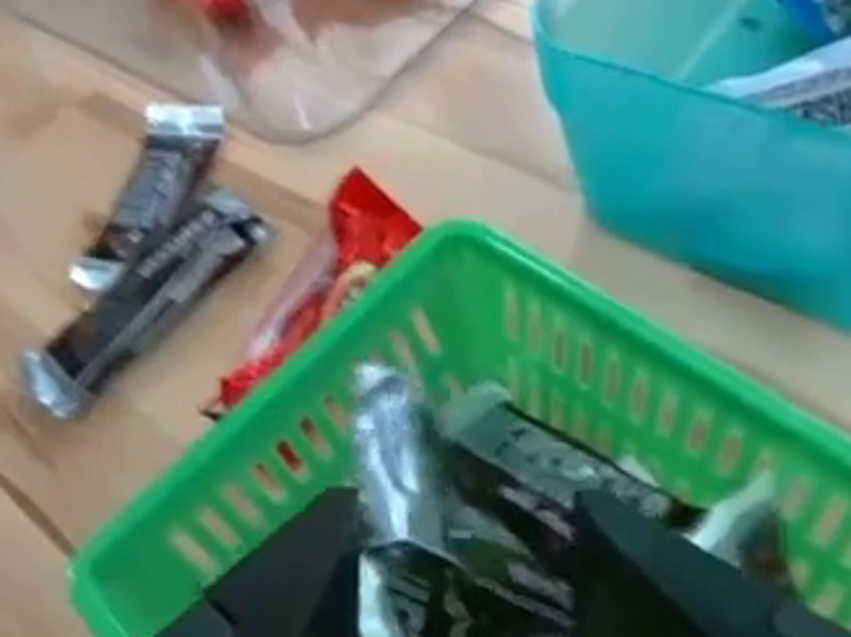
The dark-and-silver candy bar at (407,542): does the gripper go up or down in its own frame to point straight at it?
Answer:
down
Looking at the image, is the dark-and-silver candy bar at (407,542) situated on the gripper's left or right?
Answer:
left
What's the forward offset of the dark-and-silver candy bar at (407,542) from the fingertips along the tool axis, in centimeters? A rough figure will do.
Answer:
about 5 centimeters
